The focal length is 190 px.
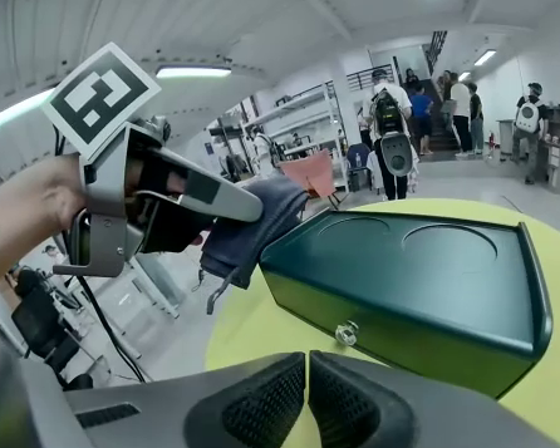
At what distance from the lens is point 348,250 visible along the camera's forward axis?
17.5 cm

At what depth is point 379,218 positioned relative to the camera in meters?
0.21

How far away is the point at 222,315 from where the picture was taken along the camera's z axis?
0.26 metres

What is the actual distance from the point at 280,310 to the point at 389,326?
0.508ft

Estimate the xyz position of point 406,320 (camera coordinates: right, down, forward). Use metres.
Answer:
(0.076, 0.057, 0.090)

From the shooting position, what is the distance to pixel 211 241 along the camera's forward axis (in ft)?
0.65

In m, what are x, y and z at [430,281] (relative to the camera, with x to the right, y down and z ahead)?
(0.104, 0.037, 0.103)

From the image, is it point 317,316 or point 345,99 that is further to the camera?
point 345,99

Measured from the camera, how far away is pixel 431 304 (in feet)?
0.28

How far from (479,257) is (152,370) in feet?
6.74

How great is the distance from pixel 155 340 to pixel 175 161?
7.145ft

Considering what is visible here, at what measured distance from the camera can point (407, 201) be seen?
1.439ft

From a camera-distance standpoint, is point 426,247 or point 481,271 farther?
point 426,247

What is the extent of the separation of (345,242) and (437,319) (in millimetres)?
119

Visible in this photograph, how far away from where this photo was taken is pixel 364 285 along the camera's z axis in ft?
0.41

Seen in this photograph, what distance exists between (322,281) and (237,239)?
96 millimetres

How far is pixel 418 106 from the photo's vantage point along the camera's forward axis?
11.623 feet

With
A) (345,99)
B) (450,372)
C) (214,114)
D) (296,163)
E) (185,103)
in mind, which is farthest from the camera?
(214,114)

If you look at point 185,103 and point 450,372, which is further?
point 185,103

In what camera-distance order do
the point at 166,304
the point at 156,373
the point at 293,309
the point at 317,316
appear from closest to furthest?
the point at 317,316
the point at 293,309
the point at 156,373
the point at 166,304

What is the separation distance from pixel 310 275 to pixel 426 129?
17.827 ft

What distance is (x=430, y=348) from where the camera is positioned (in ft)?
0.26

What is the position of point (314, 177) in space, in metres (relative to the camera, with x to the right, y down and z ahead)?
(0.429, -0.599, 2.410)
